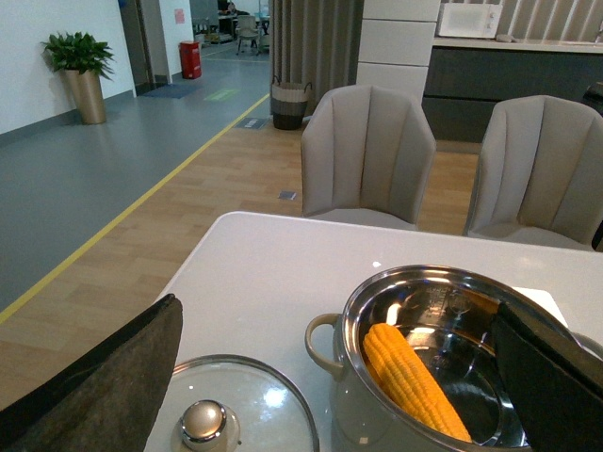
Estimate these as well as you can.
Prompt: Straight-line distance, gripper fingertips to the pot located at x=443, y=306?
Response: Something like 39.8 cm.

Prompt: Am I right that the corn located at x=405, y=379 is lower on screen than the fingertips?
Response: Yes.

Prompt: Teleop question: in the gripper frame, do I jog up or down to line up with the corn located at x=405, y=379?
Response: Move the gripper down.

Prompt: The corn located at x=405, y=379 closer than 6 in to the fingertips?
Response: no

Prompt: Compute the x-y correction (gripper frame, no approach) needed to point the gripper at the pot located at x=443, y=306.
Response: The alignment correction needed for the pot located at x=443, y=306 in the gripper's frame is 16.5 cm to the right and 23.8 cm down.

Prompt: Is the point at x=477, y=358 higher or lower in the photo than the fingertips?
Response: The point at x=477, y=358 is lower in the photo.

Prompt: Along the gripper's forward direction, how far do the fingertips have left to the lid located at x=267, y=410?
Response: Looks like 20.6 cm.

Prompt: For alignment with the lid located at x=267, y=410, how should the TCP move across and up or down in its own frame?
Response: It's 4.9 cm to the left and 34.3 cm down in the gripper's frame.

